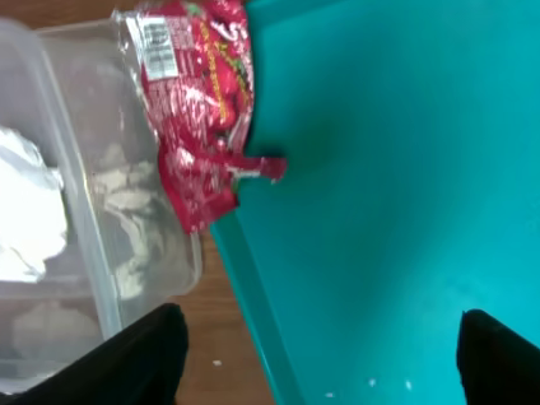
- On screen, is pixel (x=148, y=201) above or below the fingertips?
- above
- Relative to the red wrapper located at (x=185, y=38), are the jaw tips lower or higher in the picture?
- lower
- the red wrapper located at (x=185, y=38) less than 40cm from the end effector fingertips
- yep
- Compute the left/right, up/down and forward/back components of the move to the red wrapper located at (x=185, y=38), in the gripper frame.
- left: 7.3cm; up: 4.3cm; forward: 15.9cm
